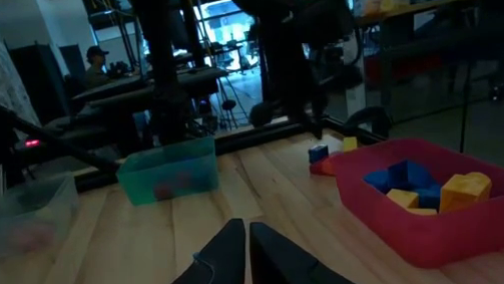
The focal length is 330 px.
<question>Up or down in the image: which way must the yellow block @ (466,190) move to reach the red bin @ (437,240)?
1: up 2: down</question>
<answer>2</answer>
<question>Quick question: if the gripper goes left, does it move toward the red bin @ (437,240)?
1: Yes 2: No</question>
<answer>2</answer>
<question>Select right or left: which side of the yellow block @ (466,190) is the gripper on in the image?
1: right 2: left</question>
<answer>2</answer>
